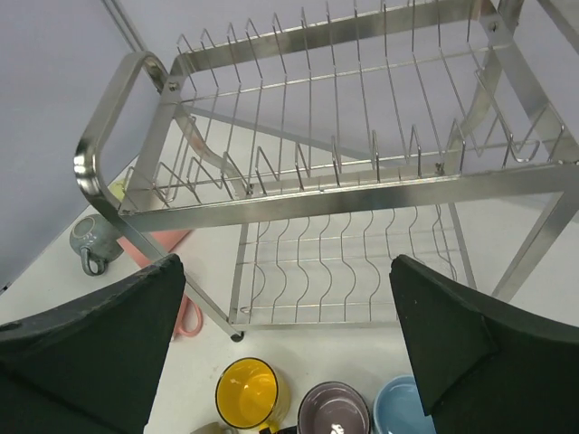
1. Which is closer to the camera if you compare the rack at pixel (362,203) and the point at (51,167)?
The rack at pixel (362,203)
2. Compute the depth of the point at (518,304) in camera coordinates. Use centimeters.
53.0 cm
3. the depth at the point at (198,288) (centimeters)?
45.0 cm
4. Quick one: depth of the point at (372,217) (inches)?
24.5 in
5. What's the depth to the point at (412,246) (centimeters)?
57.5 cm
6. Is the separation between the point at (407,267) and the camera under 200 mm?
Yes
